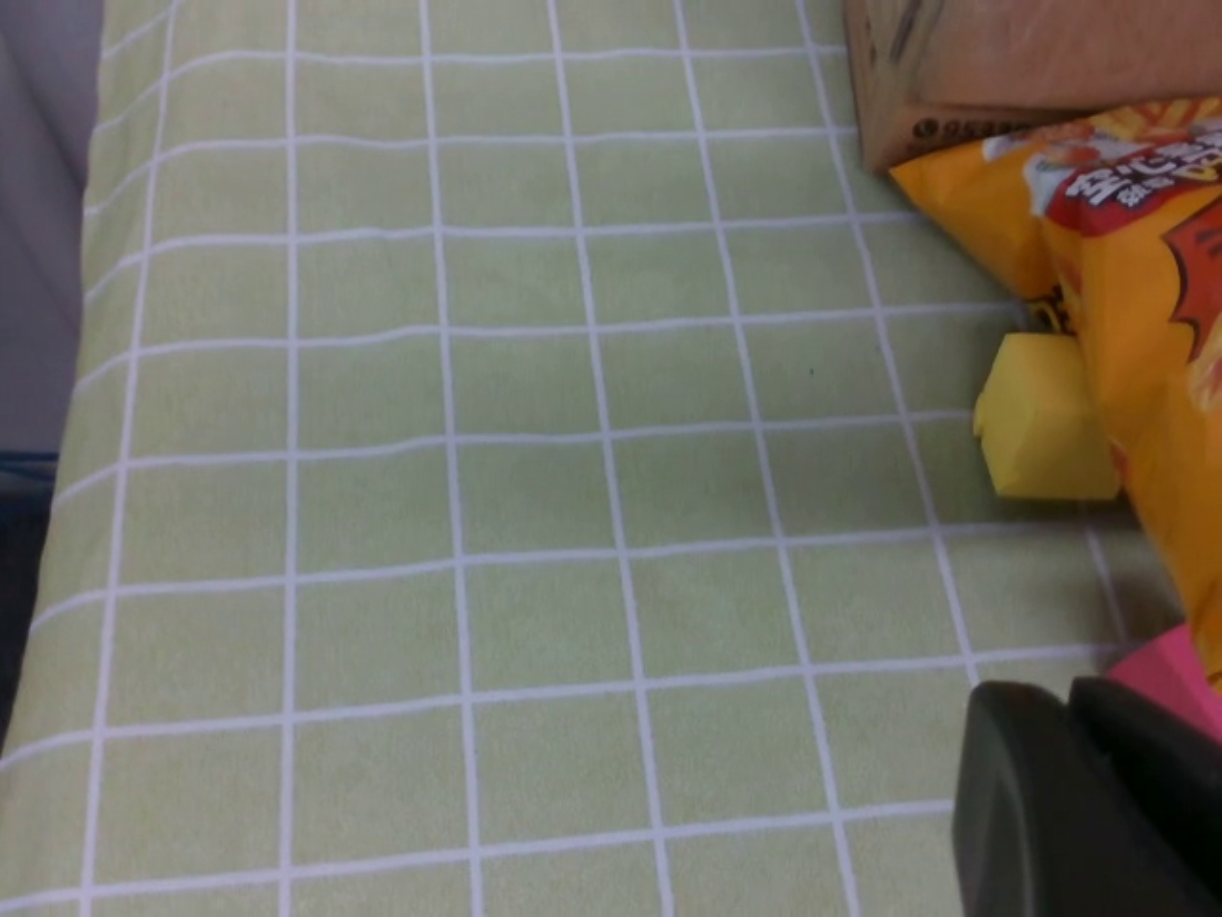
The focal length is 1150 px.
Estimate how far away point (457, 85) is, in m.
0.432
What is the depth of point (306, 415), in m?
0.362
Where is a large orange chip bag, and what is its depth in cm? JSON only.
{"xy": [1093, 214], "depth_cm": 30.5}
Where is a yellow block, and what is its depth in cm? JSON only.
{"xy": [1045, 447], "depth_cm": 34.1}
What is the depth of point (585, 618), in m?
0.337
